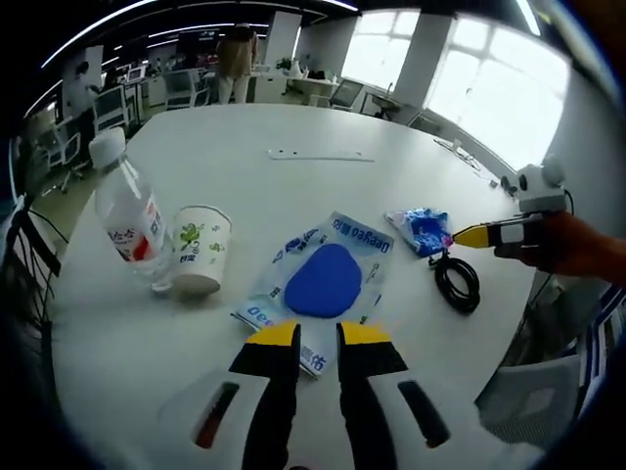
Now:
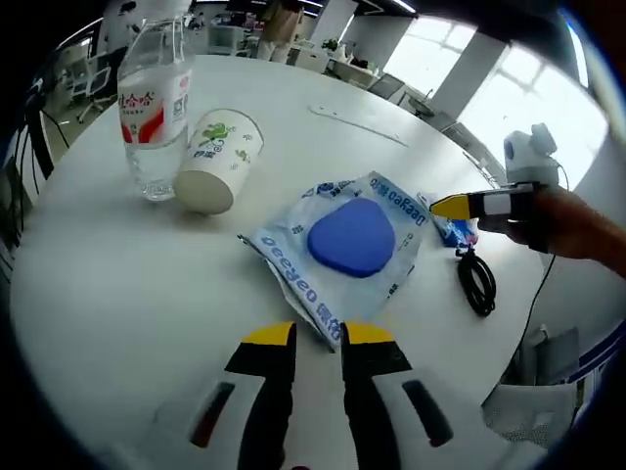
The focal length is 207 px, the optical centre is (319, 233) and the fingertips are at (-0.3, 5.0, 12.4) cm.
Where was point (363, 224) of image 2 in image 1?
[330, 269]
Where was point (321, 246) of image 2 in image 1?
[296, 301]
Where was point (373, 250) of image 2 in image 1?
[342, 290]
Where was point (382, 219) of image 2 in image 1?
[348, 259]
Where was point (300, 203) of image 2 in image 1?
[273, 267]
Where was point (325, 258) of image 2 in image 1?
[302, 309]
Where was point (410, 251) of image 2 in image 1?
[377, 280]
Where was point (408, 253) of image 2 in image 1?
[376, 282]
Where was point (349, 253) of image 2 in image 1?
[321, 299]
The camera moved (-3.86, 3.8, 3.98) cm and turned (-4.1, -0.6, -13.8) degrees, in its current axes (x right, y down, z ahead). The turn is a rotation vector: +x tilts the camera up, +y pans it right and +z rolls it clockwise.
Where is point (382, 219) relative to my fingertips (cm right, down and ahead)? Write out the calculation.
In image 1: (348, 259)
Lens distortion: too large to triangulate
Depth by eye ≈ 22.4 cm
Right of the camera ≈ 7.1 cm
Down from the camera ≈ -1.5 cm
From the fingertips = (right, down, depth) - fingertips = (7.1, -1.5, 22.4) - (-0.3, 5.0, 12.4) = (7.4, -6.5, 10.0) cm
Would closing now pinch that exact spot? no
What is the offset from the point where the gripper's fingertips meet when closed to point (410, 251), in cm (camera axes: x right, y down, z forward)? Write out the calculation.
In image 1: (377, 280)
Lens distortion: too large to triangulate
Depth by eye ≈ 21.3 cm
Right of the camera ≈ 10.1 cm
Down from the camera ≈ 2.0 cm
From the fingertips = (right, down, depth) - fingertips = (10.1, 2.0, 21.3) - (-0.3, 5.0, 12.4) = (10.4, -3.0, 8.9) cm
Would closing now pinch that exact spot? no
